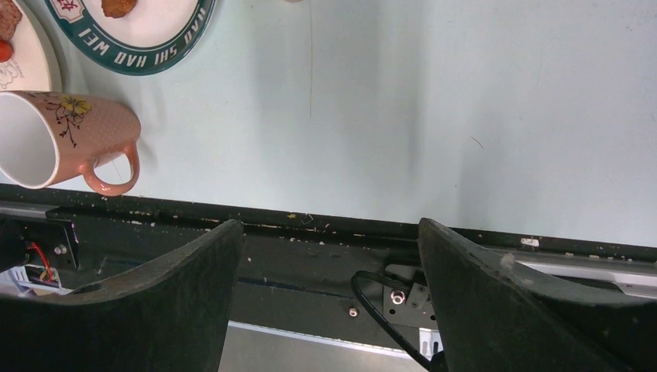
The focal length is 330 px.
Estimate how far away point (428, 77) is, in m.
0.275
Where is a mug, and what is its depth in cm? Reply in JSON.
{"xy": [67, 132], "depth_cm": 27.4}
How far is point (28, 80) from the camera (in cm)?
37.9
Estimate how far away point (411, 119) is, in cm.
28.8
